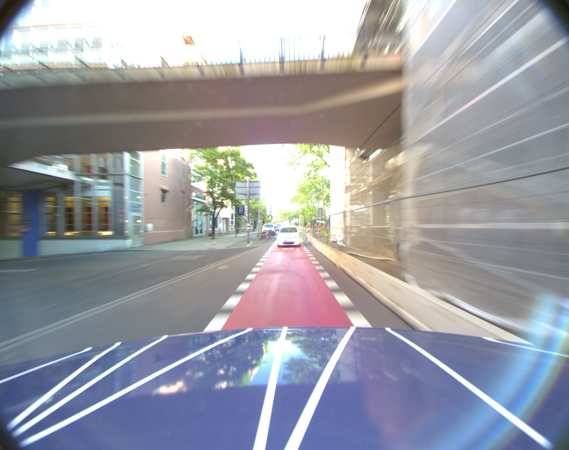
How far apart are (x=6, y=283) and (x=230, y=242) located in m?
13.3

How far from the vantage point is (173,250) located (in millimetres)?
13877

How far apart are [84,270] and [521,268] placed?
46.7 ft

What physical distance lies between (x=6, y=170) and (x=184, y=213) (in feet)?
37.7

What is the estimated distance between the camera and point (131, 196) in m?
16.9

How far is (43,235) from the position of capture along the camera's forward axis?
538 inches

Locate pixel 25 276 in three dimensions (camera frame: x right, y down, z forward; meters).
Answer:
(-9.43, 1.77, 7.24)

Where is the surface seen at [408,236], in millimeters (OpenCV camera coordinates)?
(2828, 209, 4610)

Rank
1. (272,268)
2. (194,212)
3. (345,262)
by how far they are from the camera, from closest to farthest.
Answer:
1. (345,262)
2. (272,268)
3. (194,212)

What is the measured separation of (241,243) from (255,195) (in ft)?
14.9

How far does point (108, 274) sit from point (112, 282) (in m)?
1.44

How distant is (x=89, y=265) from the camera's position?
29.5 feet

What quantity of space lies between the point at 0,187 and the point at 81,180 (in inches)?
143

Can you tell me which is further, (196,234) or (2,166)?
(196,234)

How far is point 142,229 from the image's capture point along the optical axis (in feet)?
49.4

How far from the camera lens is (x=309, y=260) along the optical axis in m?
9.06

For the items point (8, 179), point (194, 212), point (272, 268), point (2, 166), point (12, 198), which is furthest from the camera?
point (194, 212)

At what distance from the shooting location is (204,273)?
23.8 feet

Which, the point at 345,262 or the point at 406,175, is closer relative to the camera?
the point at 406,175

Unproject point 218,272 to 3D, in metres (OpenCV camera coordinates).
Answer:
(-2.46, 1.66, 7.37)

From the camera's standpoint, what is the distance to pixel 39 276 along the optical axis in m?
7.16

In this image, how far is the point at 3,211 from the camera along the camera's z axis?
50.4 ft

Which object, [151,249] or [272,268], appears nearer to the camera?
[272,268]
